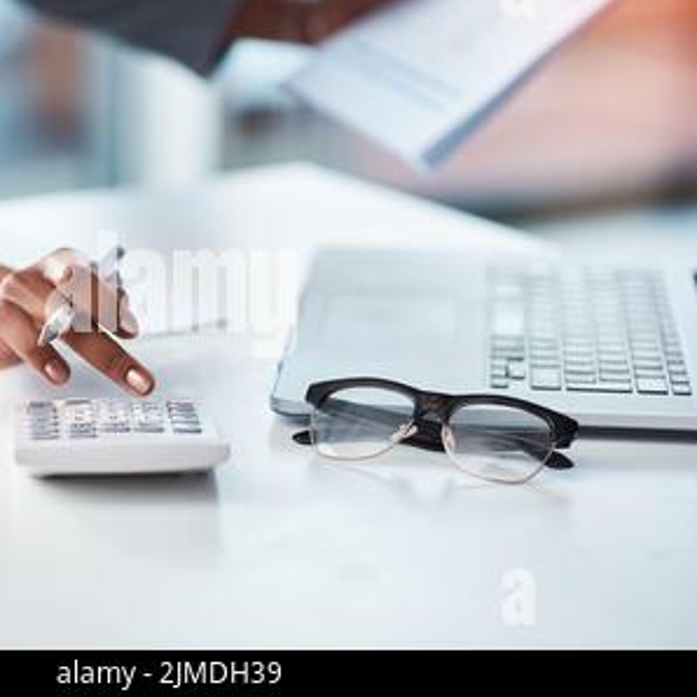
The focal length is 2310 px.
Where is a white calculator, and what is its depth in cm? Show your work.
Position in the image: (115, 438)
Opposite edges: (15, 436), (228, 445)
Span in pixels = √((228 − 15)² + (445 − 436)²) = 213 px
Actual span ≈ 10.7 cm
Depth = focal length × actual span / span in pixels = 2310 × 10.7 / 213 = 116.0 cm
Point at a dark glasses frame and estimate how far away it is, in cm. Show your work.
Position in the image: (445, 412)
Opposite edges: (307, 394), (576, 433)
Span in pixels = √((576 − 307)² + (433 − 394)²) = 272 px
Actual span ≈ 14.2 cm
Depth = focal length × actual span / span in pixels = 2310 × 14.2 / 272 = 120.6 cm
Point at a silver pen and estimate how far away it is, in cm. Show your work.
Position in the image: (68, 307)
Opposite edges: (38, 344), (122, 249)
Span in pixels = √((122 − 38)² + (344 − 249)²) = 127 px
Actual span ≈ 6.9 cm
Depth = focal length × actual span / span in pixels = 2310 × 6.9 / 127 = 125.5 cm
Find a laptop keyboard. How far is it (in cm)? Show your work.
Position in the image: (583, 333)
Opposite edges: (490, 321), (681, 344)
Span in pixels = √((681 − 490)² + (344 − 321)²) = 192 px
Actual span ≈ 11.1 cm
Depth = focal length × actual span / span in pixels = 2310 × 11.1 / 192 = 133.5 cm
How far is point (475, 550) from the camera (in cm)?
111.1
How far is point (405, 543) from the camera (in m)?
1.118
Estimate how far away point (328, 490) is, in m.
1.174
